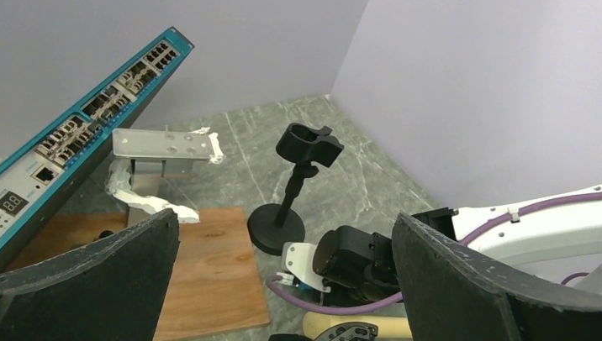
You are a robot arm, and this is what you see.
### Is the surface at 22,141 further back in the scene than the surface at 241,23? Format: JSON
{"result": false}

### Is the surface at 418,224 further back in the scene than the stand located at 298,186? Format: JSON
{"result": false}

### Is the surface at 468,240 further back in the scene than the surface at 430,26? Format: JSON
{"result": false}

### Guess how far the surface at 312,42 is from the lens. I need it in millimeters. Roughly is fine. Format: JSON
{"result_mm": 910}

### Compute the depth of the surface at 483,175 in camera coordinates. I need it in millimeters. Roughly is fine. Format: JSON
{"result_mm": 820}

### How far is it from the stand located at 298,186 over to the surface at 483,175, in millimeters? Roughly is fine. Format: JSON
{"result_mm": 479}

